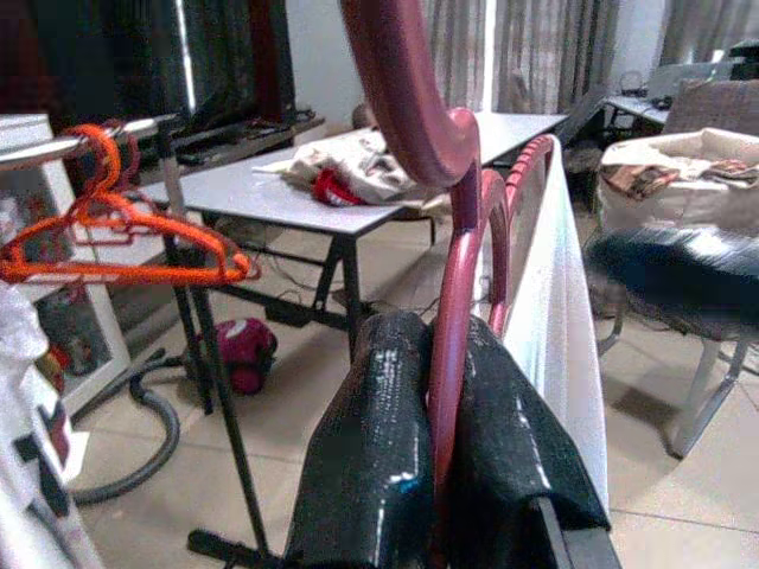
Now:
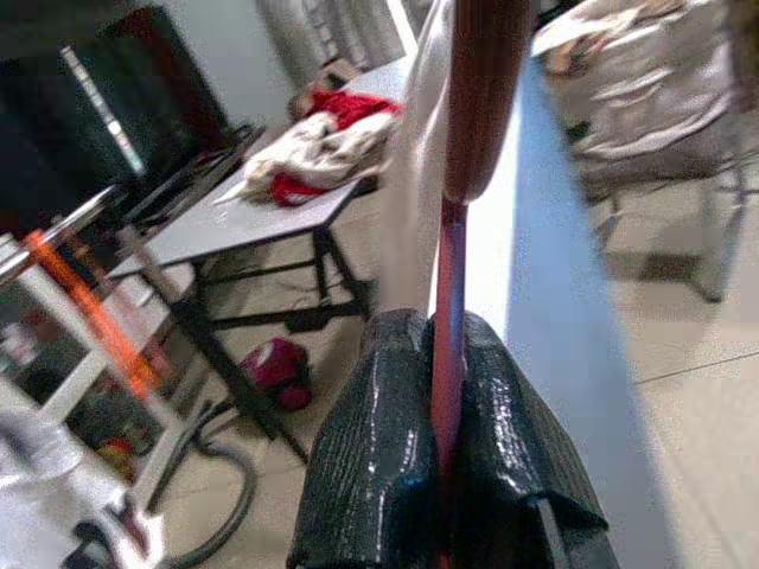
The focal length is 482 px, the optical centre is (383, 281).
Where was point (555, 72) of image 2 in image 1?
[616, 187]
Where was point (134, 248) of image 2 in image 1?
[169, 179]
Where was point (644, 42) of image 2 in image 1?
[707, 194]
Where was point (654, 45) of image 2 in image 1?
[714, 201]
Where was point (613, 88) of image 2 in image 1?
[661, 224]
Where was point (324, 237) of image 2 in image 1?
[345, 245]
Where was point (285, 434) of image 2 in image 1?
[225, 413]
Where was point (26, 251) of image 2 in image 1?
[74, 141]
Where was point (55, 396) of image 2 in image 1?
[20, 284]
